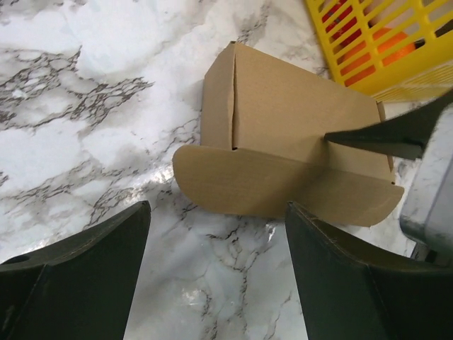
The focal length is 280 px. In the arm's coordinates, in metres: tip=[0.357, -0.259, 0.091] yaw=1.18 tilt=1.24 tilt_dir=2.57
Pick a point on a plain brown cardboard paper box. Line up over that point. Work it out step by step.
Plain brown cardboard paper box: at (263, 156)
Spot straight below the gripper: (176, 225)
Error right in the image ≈ 0.042 m
Error up in the image ≈ 0.043 m
Image right, in the arm's axes = (cos(yaw), sin(yaw)) = (cos(1.18), sin(1.18)) = (0.381, 0.925)
Image up, in the arm's axes = (-sin(yaw), cos(yaw)) = (-0.925, 0.381)
Move = error right · image right + error up · image up = 0.042 · (0.381, 0.925) + 0.043 · (-0.925, 0.381) = (-0.024, 0.055) m
New position = tip + move = (0.357, -0.259) + (-0.024, 0.055) = (0.333, -0.204) m
Length of the move = √((-0.024)² + 0.055²) = 0.060 m
Already lined up (within 0.02 m)? 0.060 ≥ 0.02, so no
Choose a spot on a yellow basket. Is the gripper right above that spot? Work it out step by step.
Yellow basket: at (420, 76)
Spot straight below the gripper: (176, 225)
Error right in the image ≈ 0.206 m
Error up in the image ≈ 0.144 m
Image right, in the arm's axes = (cos(yaw), sin(yaw)) = (cos(1.18), sin(1.18)) = (0.381, 0.925)
Image up, in the arm's axes = (-sin(yaw), cos(yaw)) = (-0.925, 0.381)
Move = error right · image right + error up · image up = 0.206 · (0.381, 0.925) + 0.144 · (-0.925, 0.381) = (-0.055, 0.245) m
New position = tip + move = (0.357, -0.259) + (-0.055, 0.245) = (0.302, -0.014) m
Length of the move = √((-0.055)² + 0.245²) = 0.251 m
Lined up (within 0.02 m)? 0.251 ≥ 0.02, so no
